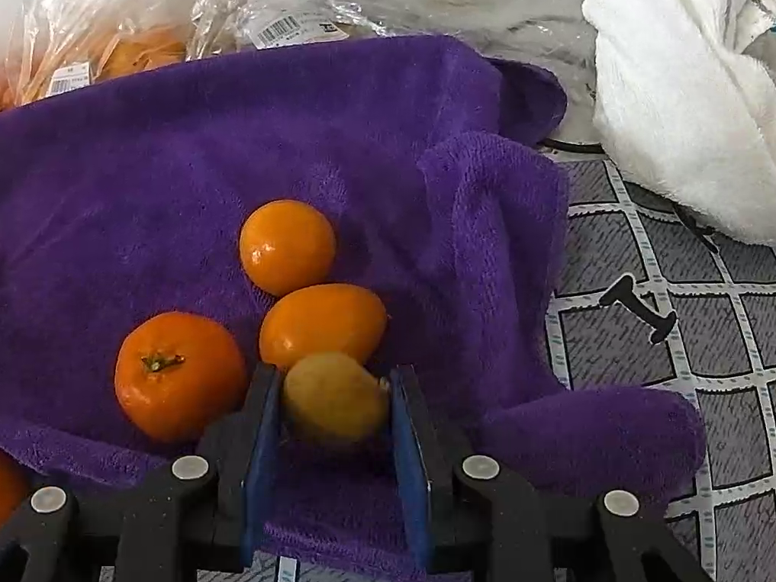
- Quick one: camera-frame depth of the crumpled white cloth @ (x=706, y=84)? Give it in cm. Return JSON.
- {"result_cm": 12.5}
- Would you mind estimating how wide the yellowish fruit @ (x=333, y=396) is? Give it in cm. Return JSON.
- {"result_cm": 2.5}
